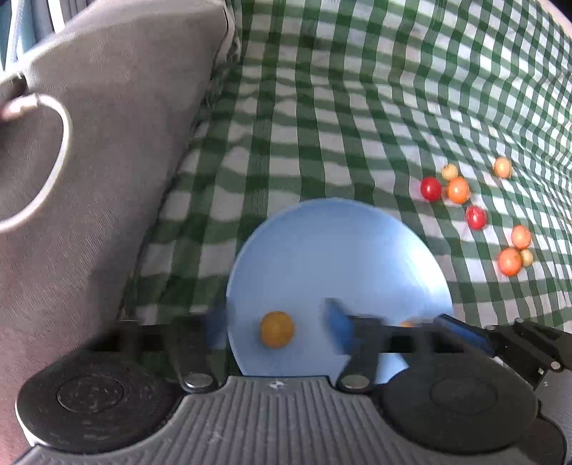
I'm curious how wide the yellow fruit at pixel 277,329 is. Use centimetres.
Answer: 2.4 cm.
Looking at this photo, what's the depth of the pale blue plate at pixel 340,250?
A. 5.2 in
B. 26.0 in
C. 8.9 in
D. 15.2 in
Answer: C
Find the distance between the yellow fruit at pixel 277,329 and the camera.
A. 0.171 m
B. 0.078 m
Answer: A
